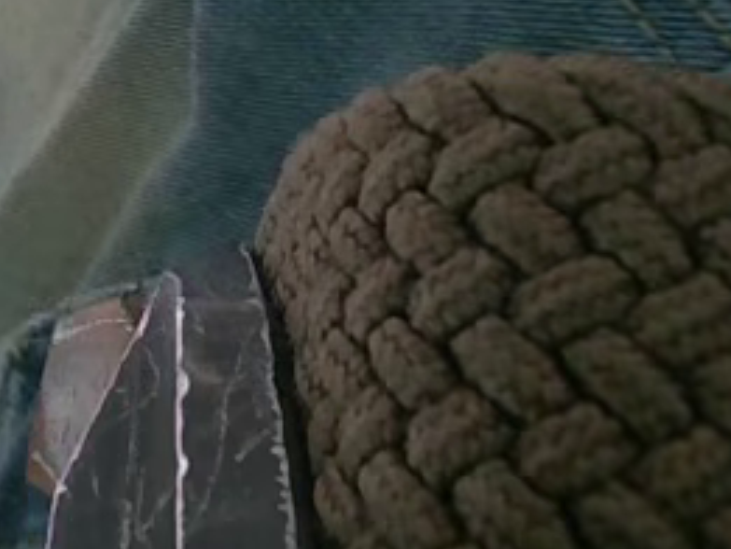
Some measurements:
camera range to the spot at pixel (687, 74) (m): 0.076
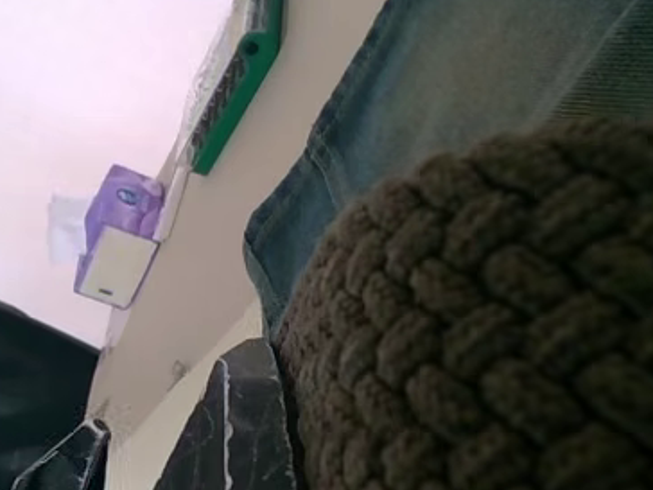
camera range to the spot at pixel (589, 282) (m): 0.069
